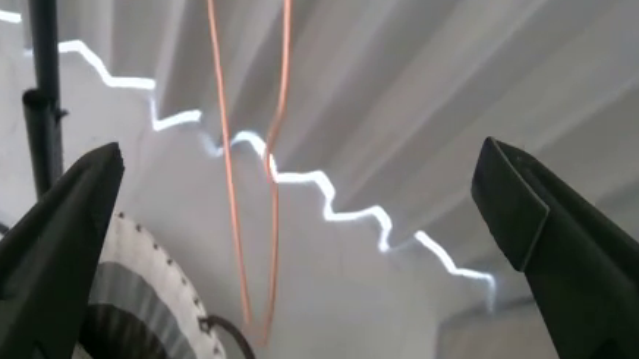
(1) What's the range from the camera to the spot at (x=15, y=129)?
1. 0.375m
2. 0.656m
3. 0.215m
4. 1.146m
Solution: 4
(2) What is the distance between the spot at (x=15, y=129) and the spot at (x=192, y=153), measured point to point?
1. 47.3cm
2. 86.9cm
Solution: 1
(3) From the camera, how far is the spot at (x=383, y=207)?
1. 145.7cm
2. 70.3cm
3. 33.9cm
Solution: 1
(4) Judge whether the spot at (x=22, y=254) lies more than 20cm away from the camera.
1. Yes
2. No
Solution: 2
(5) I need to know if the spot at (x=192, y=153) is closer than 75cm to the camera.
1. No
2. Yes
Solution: 1
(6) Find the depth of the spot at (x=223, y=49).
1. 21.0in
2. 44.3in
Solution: 2
